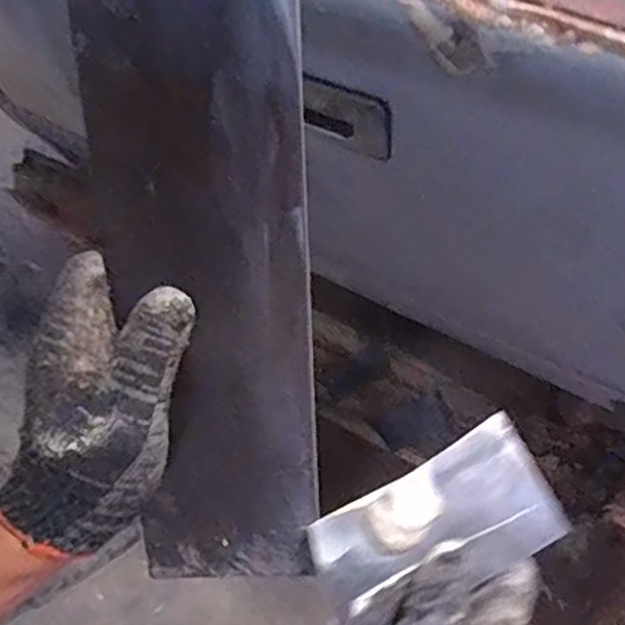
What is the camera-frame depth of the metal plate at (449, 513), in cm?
34.5
